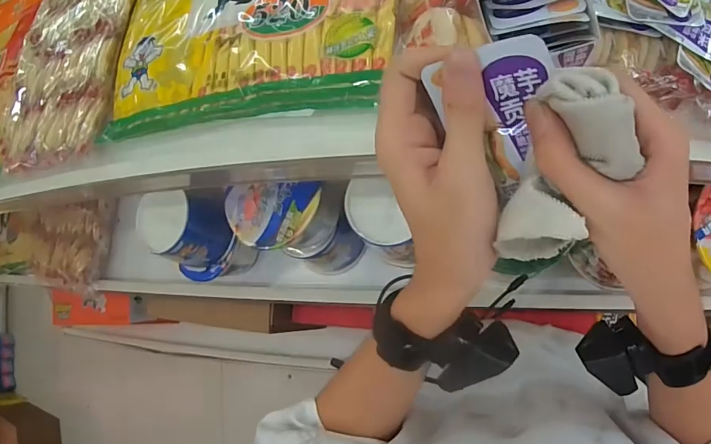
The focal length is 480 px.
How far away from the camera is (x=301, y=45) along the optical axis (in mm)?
462

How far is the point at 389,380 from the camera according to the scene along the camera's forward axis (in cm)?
34.6

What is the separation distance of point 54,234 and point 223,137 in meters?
0.718

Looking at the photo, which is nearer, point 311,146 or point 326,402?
point 326,402

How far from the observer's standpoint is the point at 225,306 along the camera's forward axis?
953mm

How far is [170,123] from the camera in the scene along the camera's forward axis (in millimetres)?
498

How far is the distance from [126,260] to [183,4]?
0.587 metres

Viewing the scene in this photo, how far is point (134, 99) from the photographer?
0.521m

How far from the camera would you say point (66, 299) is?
1213mm

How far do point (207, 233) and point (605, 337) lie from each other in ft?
1.830

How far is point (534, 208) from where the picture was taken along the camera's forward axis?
22.0 centimetres

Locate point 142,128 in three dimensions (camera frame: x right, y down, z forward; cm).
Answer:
(-25.3, -11.1, 50.9)

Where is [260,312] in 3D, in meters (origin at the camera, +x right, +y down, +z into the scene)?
(-0.191, 0.170, 0.911)

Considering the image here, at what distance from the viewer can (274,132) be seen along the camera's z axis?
461mm

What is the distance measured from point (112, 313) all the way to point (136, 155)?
81.1 centimetres

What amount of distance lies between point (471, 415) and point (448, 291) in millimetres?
166

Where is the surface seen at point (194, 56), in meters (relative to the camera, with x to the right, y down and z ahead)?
(-0.190, -0.184, 0.492)

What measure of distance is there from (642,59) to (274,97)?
13.44 inches

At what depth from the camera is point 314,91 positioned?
45.0cm
